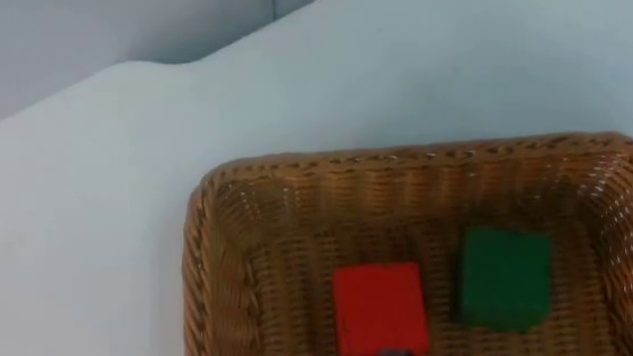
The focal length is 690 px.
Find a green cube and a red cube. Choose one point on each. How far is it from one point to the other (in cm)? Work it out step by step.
Green cube: at (506, 276), depth ≈ 39.9 cm
Red cube: at (381, 311), depth ≈ 38.6 cm
Gap across the image ≈ 7.4 cm
Depth gap = 39.9 - 38.6 = 1.3 cm
Total distance = √(gap across the image² + depth gap²) = √(7.4² + 1.3²) = 7.5 cm
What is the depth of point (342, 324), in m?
0.382
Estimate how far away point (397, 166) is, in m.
0.421
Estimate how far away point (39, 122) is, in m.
0.486
